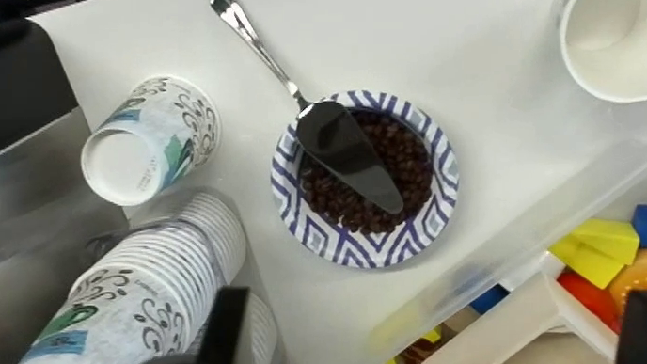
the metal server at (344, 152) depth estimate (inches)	21.4
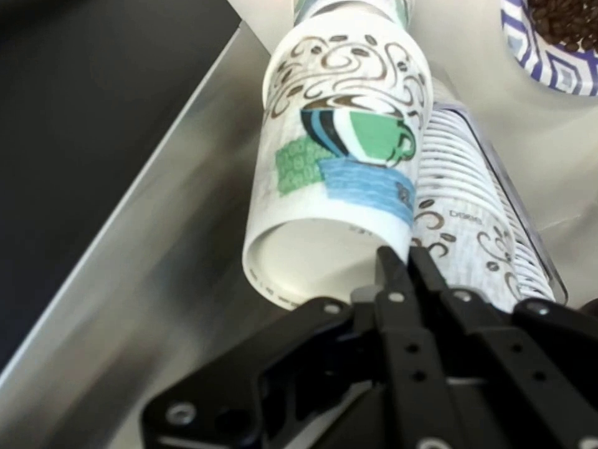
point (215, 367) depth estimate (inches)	3.9
